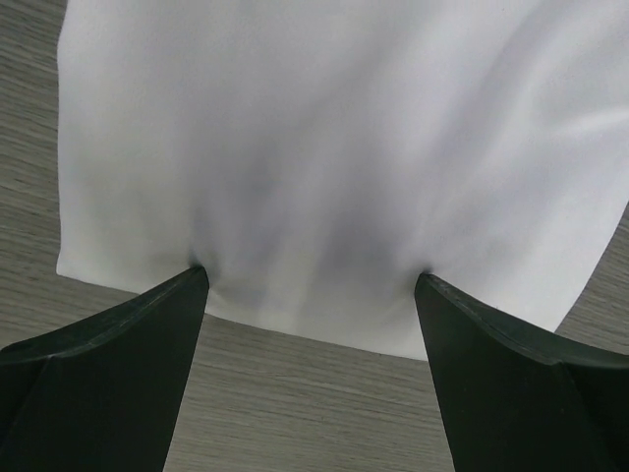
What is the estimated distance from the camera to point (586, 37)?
126 mm

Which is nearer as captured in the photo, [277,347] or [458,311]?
[458,311]

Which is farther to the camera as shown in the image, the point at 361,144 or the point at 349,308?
the point at 349,308

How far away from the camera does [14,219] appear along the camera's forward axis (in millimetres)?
142

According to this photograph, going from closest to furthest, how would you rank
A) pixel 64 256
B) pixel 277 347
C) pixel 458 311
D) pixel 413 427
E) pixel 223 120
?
pixel 458 311 < pixel 223 120 < pixel 64 256 < pixel 277 347 < pixel 413 427

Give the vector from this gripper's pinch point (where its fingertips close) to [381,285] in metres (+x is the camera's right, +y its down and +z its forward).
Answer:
(0.029, 0.002, 0.002)

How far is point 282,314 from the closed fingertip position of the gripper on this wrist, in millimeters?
19

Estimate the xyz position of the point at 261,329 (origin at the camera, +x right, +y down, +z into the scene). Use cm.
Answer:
(-2.4, 4.2, 17.1)

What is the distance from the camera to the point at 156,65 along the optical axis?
0.119 meters

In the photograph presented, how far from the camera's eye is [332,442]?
195 mm

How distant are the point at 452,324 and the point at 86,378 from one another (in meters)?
0.090

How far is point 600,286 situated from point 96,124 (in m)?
0.237

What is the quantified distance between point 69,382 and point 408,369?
157 mm

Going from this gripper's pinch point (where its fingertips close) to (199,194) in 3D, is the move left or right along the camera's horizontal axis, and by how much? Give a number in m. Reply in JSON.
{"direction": "left", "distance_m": 0.038}

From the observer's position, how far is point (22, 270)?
0.484 feet

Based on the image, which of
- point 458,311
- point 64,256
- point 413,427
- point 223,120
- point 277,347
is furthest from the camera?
point 413,427

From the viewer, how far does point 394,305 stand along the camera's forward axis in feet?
0.513

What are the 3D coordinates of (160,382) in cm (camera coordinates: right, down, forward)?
(-4.3, 4.1, 10.7)

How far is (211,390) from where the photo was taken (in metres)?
0.175

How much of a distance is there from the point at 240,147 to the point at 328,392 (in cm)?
12.4

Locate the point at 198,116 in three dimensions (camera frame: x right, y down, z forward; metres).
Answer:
(-0.038, -0.039, 0.124)

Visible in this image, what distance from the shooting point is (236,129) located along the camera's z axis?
4.97 inches

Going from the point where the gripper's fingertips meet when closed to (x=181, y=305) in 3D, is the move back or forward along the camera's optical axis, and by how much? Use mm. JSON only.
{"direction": "back", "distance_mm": 27}

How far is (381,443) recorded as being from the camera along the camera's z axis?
0.657ft

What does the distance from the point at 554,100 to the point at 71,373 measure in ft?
0.514

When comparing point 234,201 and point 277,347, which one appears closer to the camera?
point 234,201

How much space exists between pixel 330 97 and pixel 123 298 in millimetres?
114
